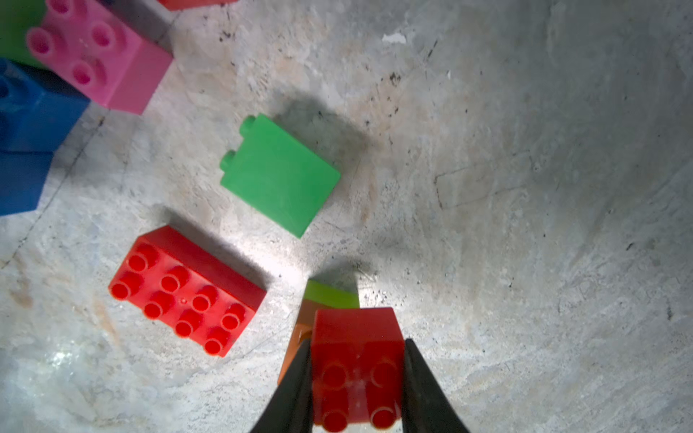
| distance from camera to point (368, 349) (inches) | 3.2 |
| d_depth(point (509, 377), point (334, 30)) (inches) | 2.0 |
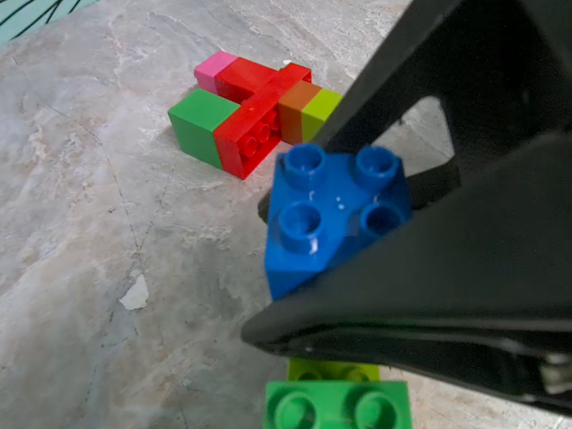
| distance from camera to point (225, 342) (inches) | 6.9 |
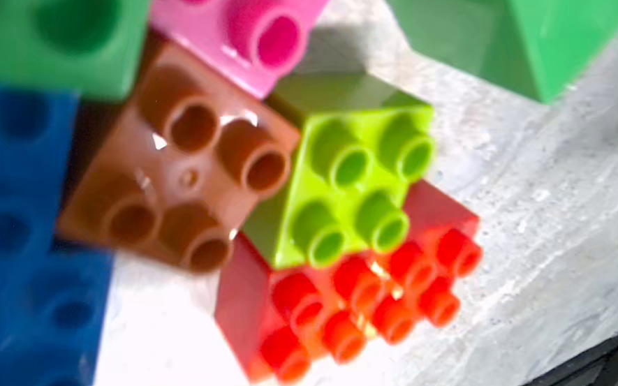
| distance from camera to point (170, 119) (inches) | 2.5 |
